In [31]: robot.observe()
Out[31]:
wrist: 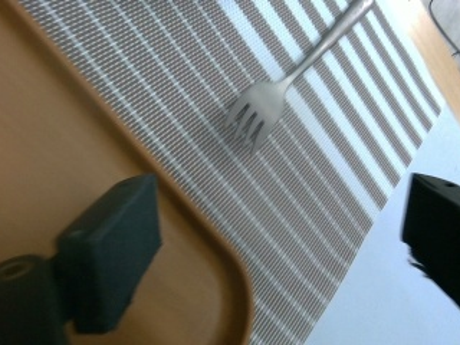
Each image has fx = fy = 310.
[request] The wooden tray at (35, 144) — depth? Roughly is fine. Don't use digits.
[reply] one hundred fourteen millimetres
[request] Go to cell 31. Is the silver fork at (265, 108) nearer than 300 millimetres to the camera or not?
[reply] yep
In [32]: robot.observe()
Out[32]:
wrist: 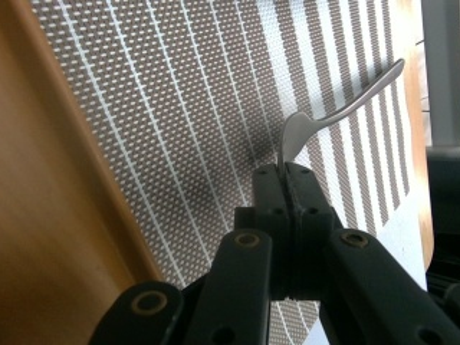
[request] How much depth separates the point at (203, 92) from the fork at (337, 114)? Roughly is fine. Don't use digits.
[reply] forty-nine millimetres
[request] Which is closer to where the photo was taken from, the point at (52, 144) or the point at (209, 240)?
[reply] the point at (52, 144)
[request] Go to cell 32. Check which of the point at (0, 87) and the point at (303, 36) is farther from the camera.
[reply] the point at (303, 36)
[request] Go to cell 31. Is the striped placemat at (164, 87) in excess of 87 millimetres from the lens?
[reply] yep
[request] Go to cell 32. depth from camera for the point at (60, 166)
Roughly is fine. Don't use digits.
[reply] eighty-one millimetres
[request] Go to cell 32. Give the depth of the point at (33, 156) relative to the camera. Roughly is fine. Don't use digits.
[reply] seventy-eight millimetres
